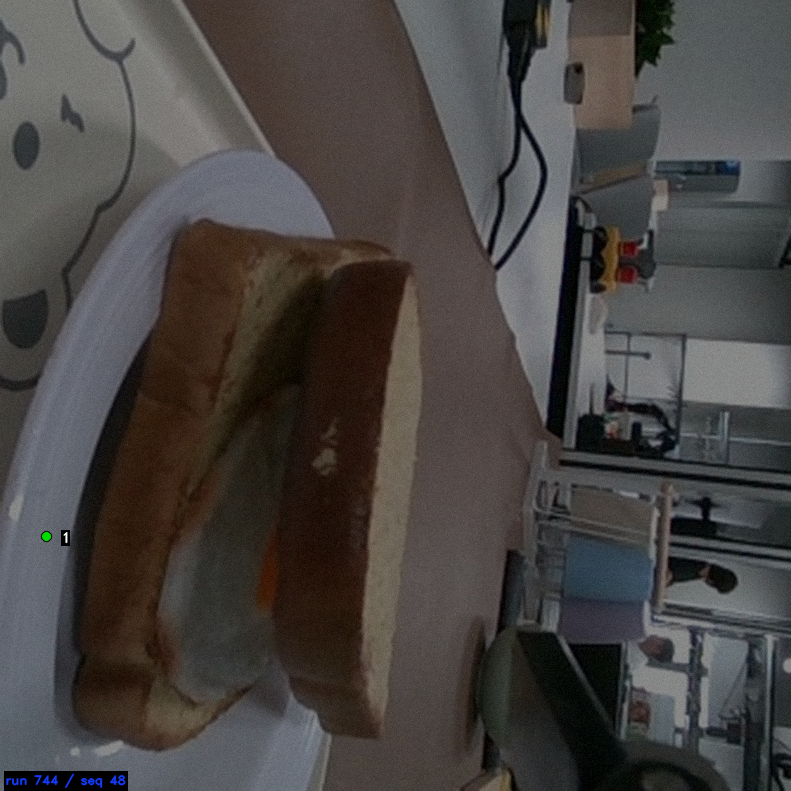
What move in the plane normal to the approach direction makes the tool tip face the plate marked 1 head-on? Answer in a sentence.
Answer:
I'd say 34 mm to the left and 27 mm up.
